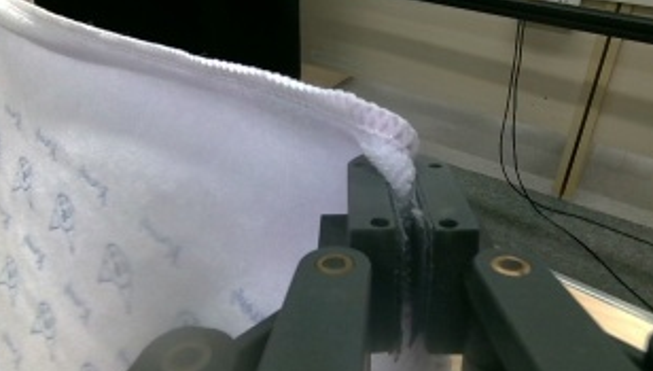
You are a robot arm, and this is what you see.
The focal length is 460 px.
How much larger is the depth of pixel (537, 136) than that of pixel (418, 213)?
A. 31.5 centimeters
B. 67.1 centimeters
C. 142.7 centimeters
C.

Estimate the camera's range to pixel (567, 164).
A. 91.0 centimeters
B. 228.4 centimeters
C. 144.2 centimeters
C.

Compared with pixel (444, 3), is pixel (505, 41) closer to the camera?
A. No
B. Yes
A.

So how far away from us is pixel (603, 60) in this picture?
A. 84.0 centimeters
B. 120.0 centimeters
B.

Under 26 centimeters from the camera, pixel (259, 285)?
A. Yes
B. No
A.

